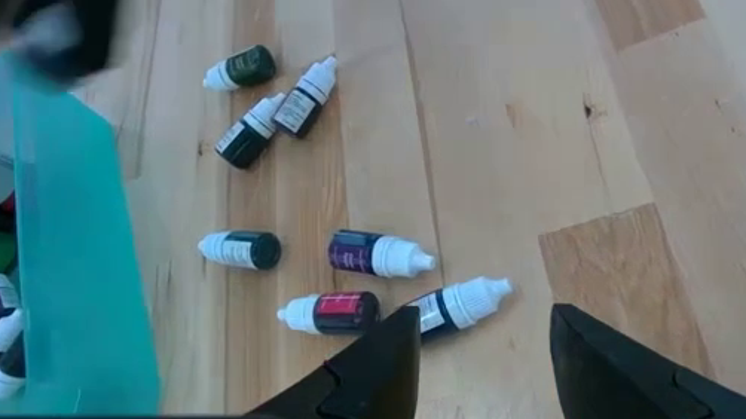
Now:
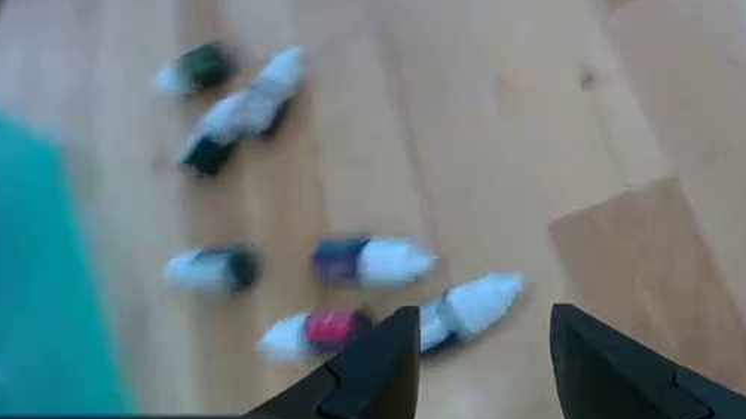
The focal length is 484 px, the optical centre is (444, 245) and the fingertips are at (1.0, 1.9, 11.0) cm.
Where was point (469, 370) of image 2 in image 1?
[459, 359]
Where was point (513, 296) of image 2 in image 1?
[501, 296]
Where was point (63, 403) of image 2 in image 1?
[102, 358]
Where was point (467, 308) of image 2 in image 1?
[460, 303]
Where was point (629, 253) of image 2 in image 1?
[607, 267]
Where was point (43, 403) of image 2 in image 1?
[85, 356]
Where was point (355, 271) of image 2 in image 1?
[367, 260]
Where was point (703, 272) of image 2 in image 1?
[671, 289]
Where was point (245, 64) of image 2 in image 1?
[286, 69]
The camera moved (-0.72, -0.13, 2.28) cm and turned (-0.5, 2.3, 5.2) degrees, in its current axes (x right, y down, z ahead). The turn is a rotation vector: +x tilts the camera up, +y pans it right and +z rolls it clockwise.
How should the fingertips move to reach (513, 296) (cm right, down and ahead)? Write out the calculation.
Same point in image 1: (501, 296)
Lens distortion: small
With the camera's turn undone = (501, 296) rotated by (0.5, -2.3, -5.2) degrees = (486, 287)
Parallax in x = 486 - 513 = -27 px
Pixels from centre = 486 - 444 = 42 px
Depth = (focal length * move right - pixels from centre * move ahead) / parallax = (484 * (-0.72) - 42 * 2.28) / (-27) = (-348.48 - 95.76) / (-27) = -444.24 / (-27) = 16.5 cm
Right of the camera = (x - centre x) * depth / focal length = (513 - 444) * 16.5 / 484 = 2.4 cm
Down from the camera = (y - centre y) * depth / focal length = (296 - 245) * 16.5 / 484 = 1.7 cm
From the fingertips = (right, down, depth) - fingertips = (2.4, 1.7, 16.5) - (1.0, 1.9, 11.0) = (1.4, -0.2, 5.5) cm
Between the fingers? no
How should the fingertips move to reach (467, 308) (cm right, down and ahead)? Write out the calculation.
Same point in image 1: (460, 303)
Lens distortion: small
With the camera's turn undone = (460, 303) rotated by (0.5, -2.3, -5.2) degrees = (446, 298)
Parallax in x = 446 - 467 = -21 px
Pixels from centre = 446 - 444 = 2 px
Depth = (focal length * move right - pixels from centre * move ahead) / parallax = (484 * (-0.72) - 2 * 2.28) / (-21) = (-348.48 - 4.56) / (-21) = -353.04 / (-21) = 16.8 cm
Right of the camera = (x - centre x) * depth / focal length = (467 - 444) * 16.8 / 484 = 0.8 cm
Down from the camera = (y - centre y) * depth / focal length = (308 - 245) * 16.8 / 484 = 2.2 cm
From the fingertips = (right, down, depth) - fingertips = (0.8, 2.2, 16.8) - (1.0, 1.9, 11.0) = (-0.2, 0.3, 5.8) cm
Between the fingers? no
